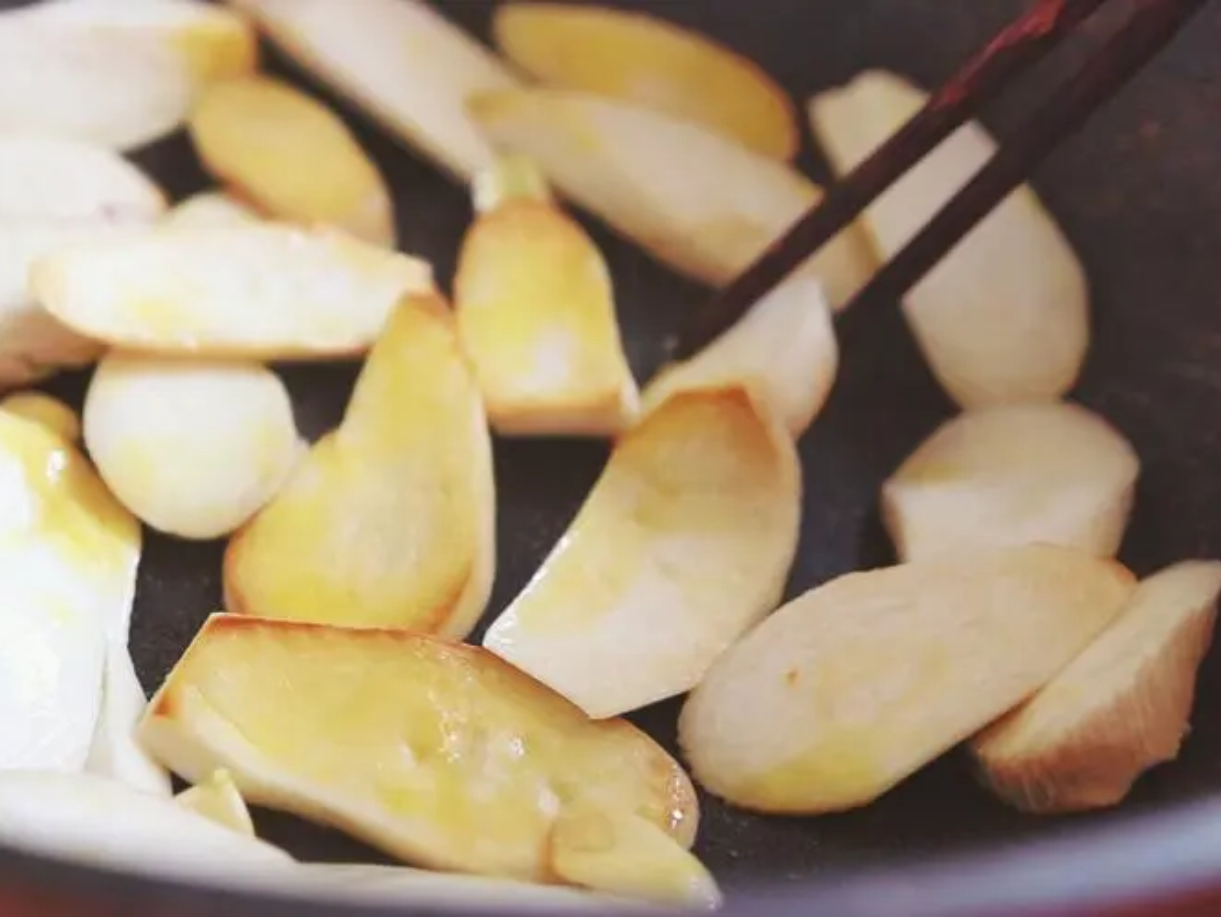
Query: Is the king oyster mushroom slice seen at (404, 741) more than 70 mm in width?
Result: No.
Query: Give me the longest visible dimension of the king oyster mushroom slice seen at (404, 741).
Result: 72 mm.
